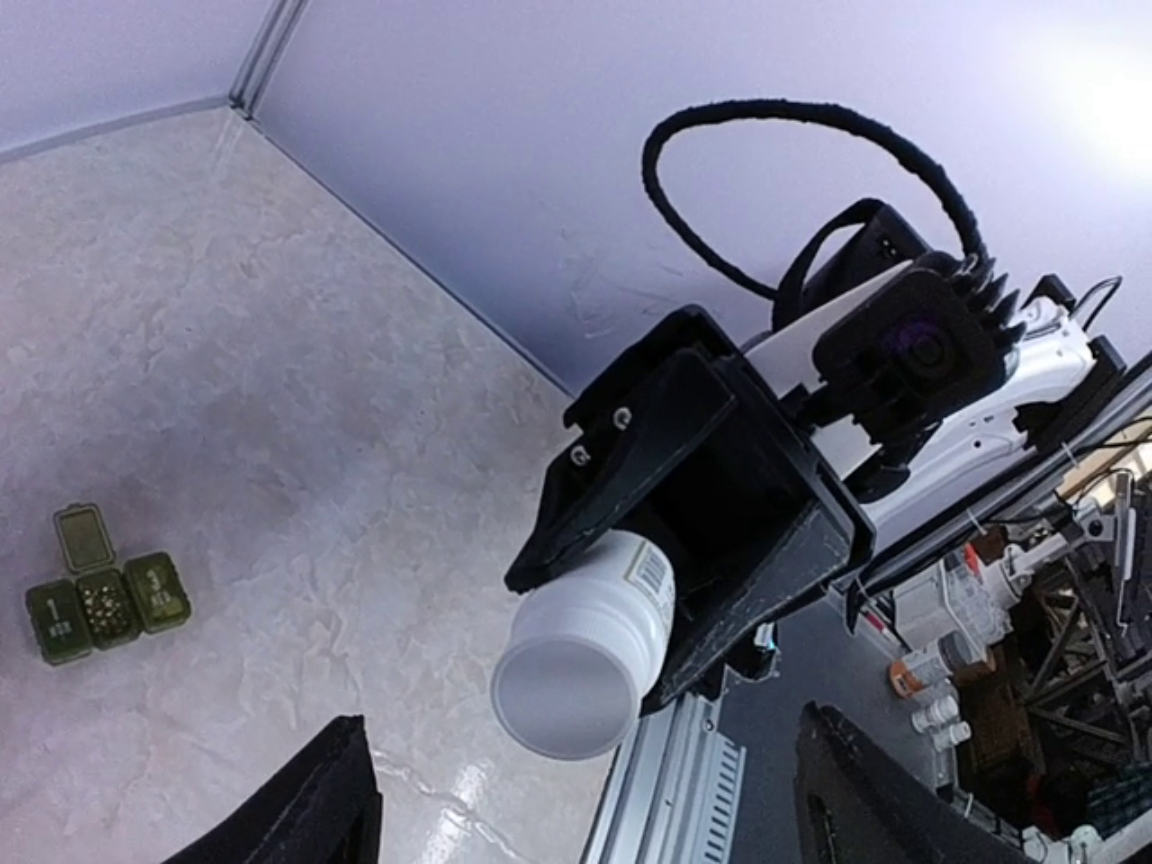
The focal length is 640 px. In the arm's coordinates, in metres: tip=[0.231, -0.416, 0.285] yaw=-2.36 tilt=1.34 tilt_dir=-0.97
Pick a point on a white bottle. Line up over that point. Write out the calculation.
White bottle: at (578, 666)
Where the gripper would land: (259, 858)
Error right in the image ≈ 0.001 m
Error up in the image ≈ 0.017 m
Image right, in the arm's axes = (cos(yaw), sin(yaw)) = (cos(-2.36), sin(-2.36)) = (-0.710, -0.704)
Image up, in the arm's axes = (-sin(yaw), cos(yaw)) = (0.704, -0.710)
Move = error right × image right + error up × image up = 0.001 × (-0.710, -0.704) + 0.017 × (0.704, -0.710) = (0.011, -0.013) m
Target = tip + move = (0.231, -0.416) + (0.011, -0.013) = (0.242, -0.429) m
Distance to move = √(0.011² + (-0.013)²) = 0.017 m
Lined up to begin with (within 0.02 m)? 0.017 < 0.02, so yes
